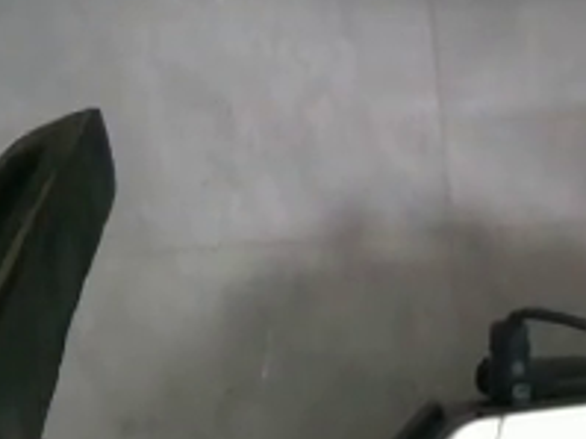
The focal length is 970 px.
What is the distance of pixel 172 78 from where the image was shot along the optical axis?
2.430ft

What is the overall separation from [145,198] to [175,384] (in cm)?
14.0

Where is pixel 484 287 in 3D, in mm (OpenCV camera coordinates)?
(153, 53, 753)

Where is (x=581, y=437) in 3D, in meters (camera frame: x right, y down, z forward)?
(0.158, 0.119, 0.513)

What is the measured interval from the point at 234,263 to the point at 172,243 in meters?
0.049

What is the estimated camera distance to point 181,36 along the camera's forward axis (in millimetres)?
740

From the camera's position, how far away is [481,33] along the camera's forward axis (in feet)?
2.484

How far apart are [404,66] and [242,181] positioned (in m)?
0.156

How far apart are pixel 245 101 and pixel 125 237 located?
0.137 meters

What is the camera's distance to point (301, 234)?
2.442 ft

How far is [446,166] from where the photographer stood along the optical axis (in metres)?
0.755

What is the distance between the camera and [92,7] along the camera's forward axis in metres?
0.735

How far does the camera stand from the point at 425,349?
0.748m

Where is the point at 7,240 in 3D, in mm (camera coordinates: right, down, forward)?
(-38, 3, 136)

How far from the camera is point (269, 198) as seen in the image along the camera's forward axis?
74.4 cm

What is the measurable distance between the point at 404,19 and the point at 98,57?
0.237m

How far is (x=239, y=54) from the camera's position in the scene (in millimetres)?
744

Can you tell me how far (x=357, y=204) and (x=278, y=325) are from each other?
0.111 m
